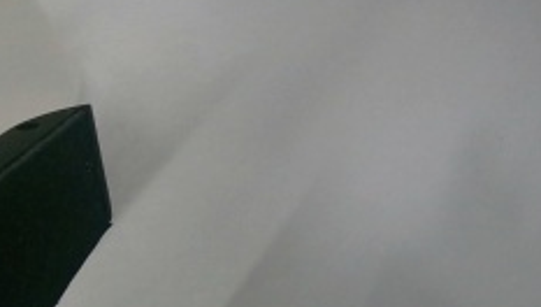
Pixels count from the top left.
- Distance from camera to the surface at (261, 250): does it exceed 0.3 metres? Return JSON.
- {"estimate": false}
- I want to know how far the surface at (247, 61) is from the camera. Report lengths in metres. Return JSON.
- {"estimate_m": 0.178}
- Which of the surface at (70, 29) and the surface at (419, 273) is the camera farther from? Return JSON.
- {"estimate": "surface at (70, 29)"}
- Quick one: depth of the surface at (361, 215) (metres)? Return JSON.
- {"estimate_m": 0.142}
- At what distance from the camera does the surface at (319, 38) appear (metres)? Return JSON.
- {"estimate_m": 0.179}
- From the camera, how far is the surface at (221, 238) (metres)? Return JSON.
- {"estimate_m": 0.146}
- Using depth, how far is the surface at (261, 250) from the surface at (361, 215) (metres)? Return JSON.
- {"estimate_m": 0.030}
